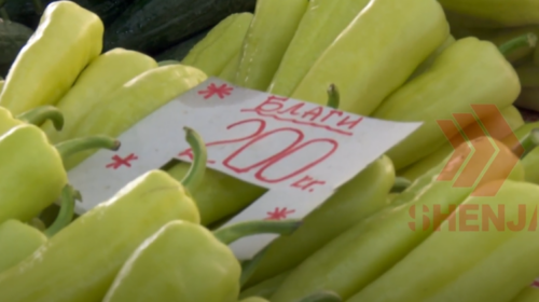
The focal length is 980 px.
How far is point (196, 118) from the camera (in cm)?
53.3
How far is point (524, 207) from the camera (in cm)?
44.9
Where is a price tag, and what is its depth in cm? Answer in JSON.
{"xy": [246, 149], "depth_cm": 49.9}
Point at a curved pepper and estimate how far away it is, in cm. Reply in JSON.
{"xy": [329, 219], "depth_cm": 47.7}
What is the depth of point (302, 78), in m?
0.573
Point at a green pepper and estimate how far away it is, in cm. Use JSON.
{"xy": [448, 95], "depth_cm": 55.8}
